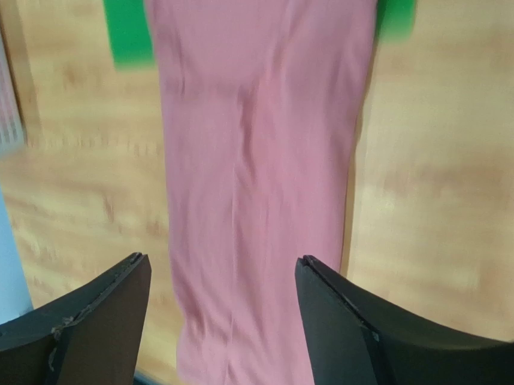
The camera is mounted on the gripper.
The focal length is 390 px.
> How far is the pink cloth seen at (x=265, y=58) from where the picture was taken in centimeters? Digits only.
32.5
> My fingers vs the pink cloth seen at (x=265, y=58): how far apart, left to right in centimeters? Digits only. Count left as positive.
-3.7
